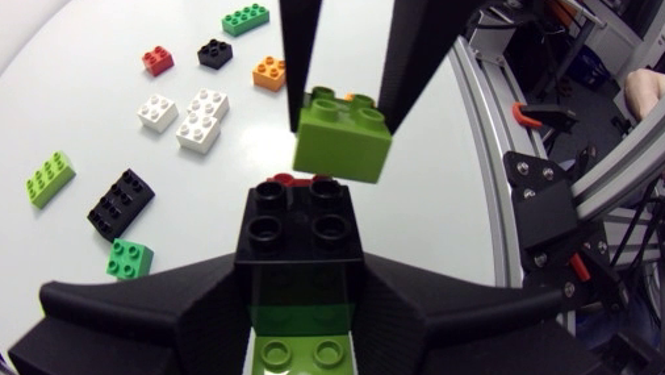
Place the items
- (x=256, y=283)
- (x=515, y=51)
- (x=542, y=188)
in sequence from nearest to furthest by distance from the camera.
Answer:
(x=256, y=283)
(x=542, y=188)
(x=515, y=51)

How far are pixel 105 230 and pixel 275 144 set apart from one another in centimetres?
17.7

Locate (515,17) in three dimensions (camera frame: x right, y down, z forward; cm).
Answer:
(24.6, -21.2, 28.7)

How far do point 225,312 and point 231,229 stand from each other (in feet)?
0.59

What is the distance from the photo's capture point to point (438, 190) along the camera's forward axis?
27.9cm

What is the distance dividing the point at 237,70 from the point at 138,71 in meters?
0.14

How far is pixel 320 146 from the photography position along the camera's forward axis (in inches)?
3.82

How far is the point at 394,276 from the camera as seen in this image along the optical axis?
0.207 ft

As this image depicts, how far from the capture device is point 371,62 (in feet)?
1.17

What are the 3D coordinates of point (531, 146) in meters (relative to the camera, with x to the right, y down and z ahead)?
(0.223, -0.042, 0.276)

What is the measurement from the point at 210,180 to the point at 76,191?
0.15 meters

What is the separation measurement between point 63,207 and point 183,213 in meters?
0.15

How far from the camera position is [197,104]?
264mm

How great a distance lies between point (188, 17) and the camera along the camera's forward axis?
0.37 m

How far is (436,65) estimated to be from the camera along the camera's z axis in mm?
94

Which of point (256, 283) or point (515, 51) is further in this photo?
point (515, 51)

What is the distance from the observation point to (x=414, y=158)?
0.959 feet

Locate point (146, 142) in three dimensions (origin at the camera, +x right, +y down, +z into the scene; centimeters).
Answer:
(-19.0, -4.5, 26.1)

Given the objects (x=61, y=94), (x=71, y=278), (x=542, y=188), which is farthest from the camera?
(x=61, y=94)

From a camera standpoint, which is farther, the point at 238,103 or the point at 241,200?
the point at 238,103

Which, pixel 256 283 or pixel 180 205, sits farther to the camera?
pixel 180 205

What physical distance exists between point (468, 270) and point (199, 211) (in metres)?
0.24

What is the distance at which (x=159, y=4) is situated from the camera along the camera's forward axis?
39.5 centimetres
